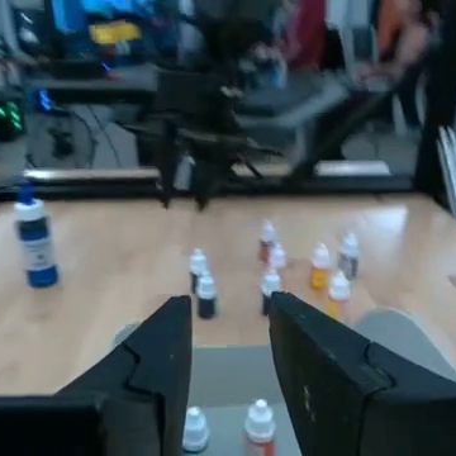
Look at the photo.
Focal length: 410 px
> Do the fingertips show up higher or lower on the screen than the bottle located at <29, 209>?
Lower.
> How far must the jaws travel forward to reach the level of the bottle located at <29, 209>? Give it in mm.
302mm.
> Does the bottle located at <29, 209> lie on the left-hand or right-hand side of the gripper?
Left.
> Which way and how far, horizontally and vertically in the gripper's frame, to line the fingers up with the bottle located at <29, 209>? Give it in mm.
Left 174mm, down 65mm.
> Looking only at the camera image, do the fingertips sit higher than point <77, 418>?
Yes.
